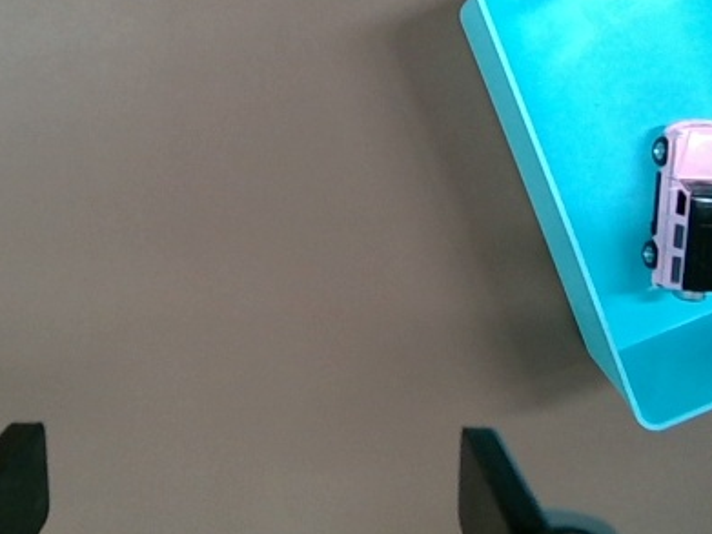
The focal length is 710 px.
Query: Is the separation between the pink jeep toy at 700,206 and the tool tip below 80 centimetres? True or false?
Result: True
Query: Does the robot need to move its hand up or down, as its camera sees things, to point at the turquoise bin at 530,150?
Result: Up
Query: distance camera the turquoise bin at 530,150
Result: Roughly 46.4 centimetres
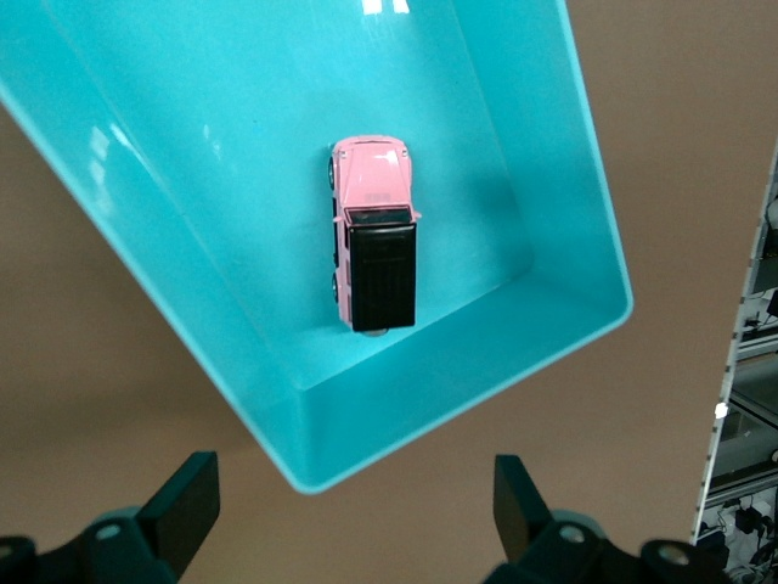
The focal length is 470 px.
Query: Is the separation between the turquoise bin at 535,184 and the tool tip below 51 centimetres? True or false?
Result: True
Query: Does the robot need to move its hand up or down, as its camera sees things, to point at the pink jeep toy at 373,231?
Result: Up
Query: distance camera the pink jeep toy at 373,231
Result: Roughly 28.3 centimetres
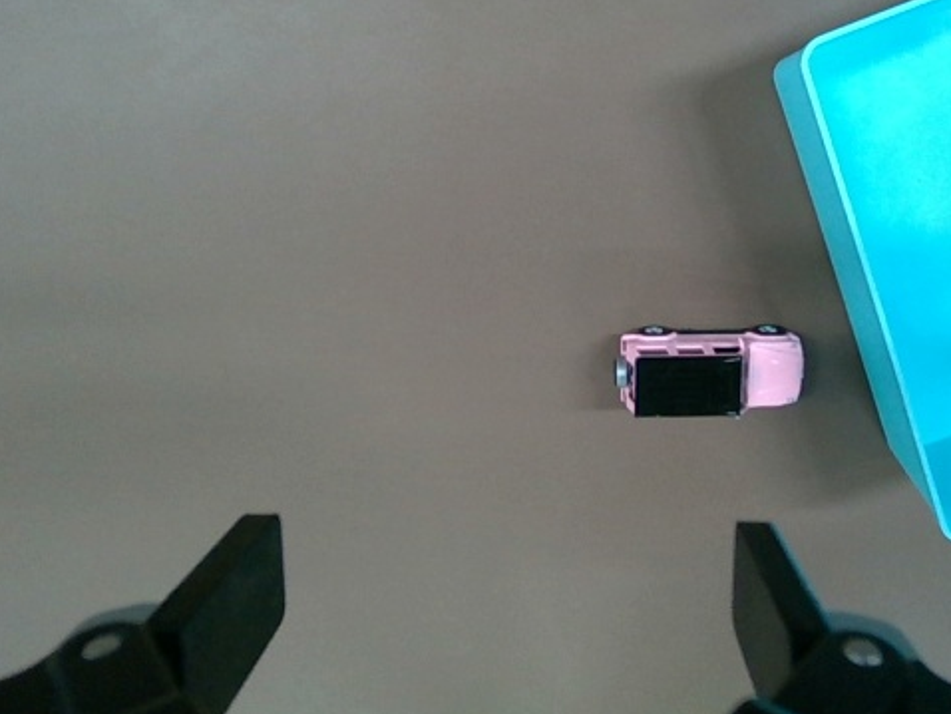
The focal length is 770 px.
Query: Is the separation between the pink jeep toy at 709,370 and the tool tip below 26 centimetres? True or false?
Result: False
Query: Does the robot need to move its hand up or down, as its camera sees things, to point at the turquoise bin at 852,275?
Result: Up
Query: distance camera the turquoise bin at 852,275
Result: Roughly 47.5 centimetres
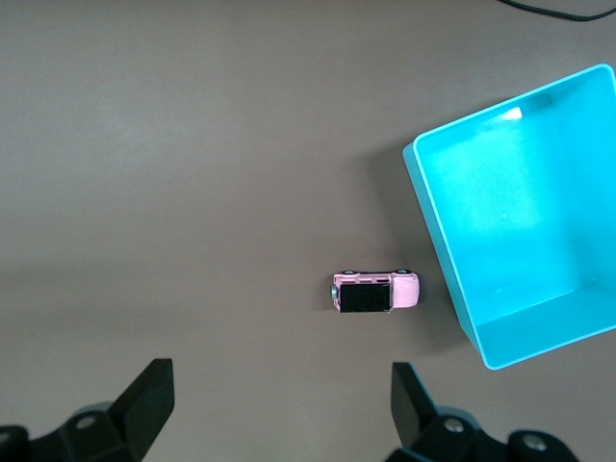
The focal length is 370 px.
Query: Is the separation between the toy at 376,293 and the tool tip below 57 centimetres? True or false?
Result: True
